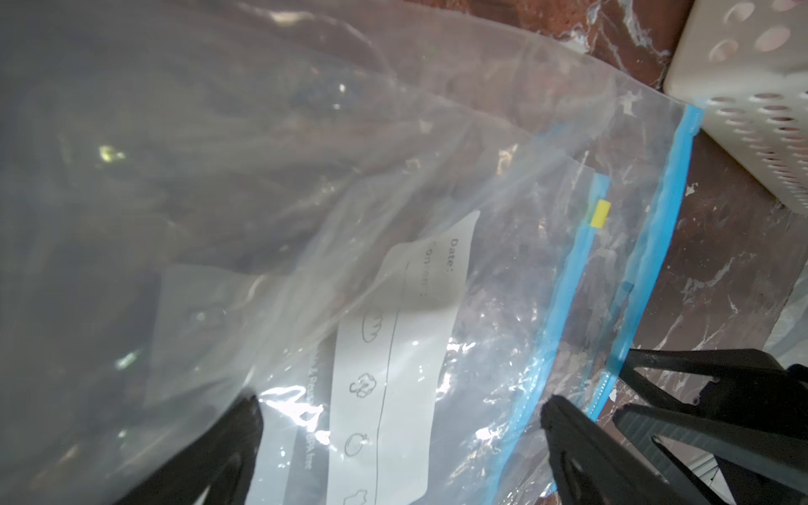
How far is the white perforated basket at (739, 67) from where the picture was taken?
Answer:
13 cm
how far do my fingers have to go to hit the white printed label at (394, 335), each way
Answer:
left by 0 cm, up by 1 cm, forward by 3 cm
To aim straight at the white perforated basket at (739, 67), how far up or down in the gripper frame should the gripper travel?
Answer:
up by 10 cm
The white perforated basket at (739, 67) on the left side of the tool? Yes or no?
Answer:
no
how far from the bag at (309, 193) are the gripper tips right now
Answer:
7 cm
